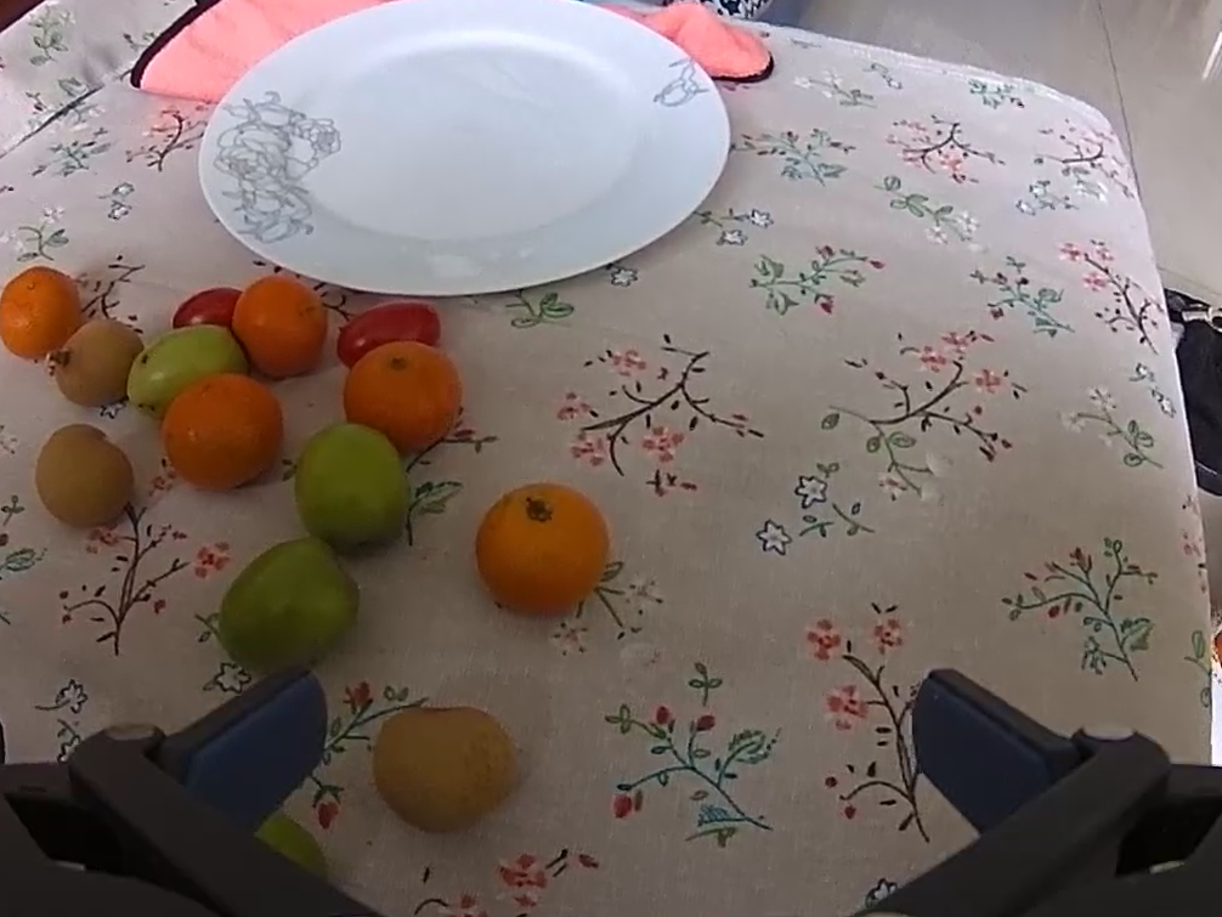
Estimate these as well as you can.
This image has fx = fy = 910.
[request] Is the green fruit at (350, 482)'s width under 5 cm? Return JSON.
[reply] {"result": true}
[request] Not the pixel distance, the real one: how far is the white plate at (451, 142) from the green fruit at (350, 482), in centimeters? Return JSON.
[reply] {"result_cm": 18}
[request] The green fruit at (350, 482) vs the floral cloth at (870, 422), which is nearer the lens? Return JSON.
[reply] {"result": "green fruit"}
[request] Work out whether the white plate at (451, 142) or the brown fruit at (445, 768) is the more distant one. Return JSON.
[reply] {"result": "white plate"}
